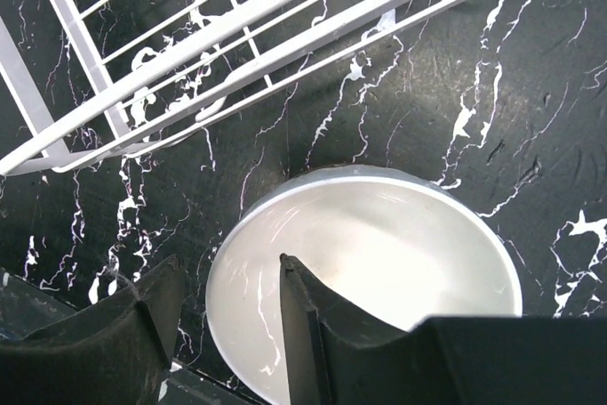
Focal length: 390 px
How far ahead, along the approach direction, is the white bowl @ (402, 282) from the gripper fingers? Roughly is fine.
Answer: roughly 13 millimetres
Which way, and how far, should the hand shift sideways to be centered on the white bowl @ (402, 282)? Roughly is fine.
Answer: right 83 millimetres
